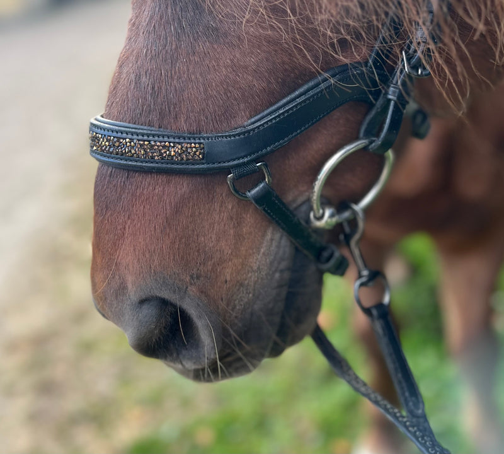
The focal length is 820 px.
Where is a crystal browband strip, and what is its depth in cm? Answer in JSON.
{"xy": [146, 149], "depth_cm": 61.4}
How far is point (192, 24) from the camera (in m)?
0.613
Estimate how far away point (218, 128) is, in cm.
61.9
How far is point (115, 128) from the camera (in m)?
0.624
